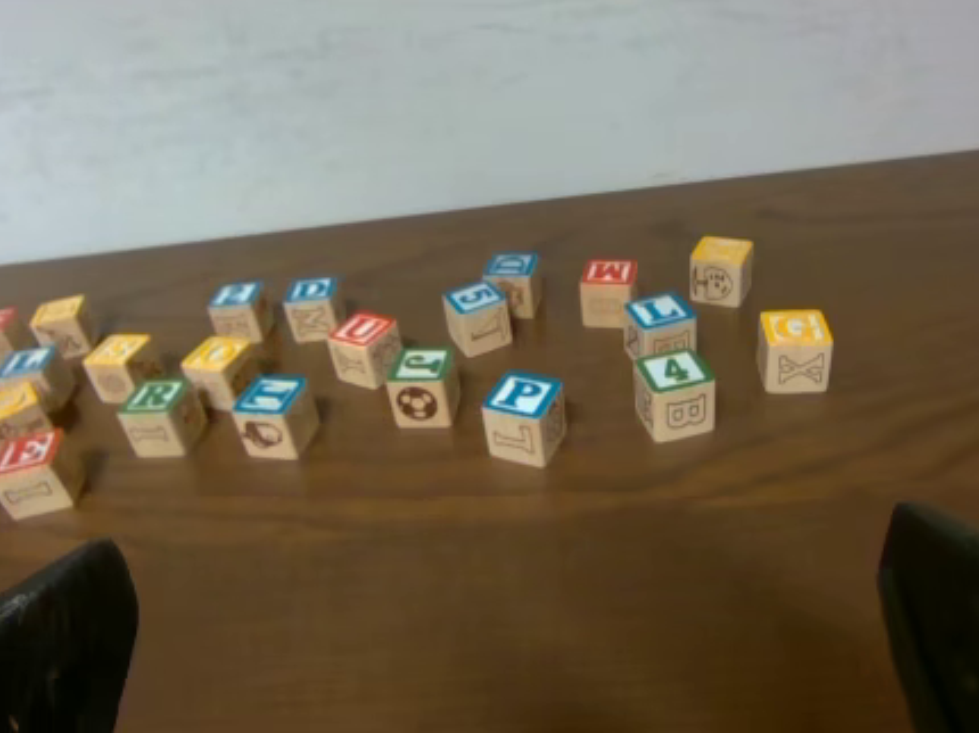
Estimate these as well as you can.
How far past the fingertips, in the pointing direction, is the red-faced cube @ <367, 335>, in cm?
~30.0 centimetres
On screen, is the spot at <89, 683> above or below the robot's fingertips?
below
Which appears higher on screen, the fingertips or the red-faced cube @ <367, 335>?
the red-faced cube @ <367, 335>
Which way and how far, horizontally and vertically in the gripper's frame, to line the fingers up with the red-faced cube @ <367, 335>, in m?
0.067 metres to the left, then 0.108 metres down
